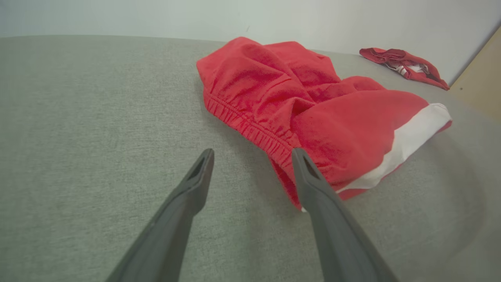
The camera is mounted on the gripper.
the folded red cloth length: 22.5 centimetres
nearer of the table and the folded red cloth: the table
Euclidean distance the folded red cloth to the table: 62.3 centimetres
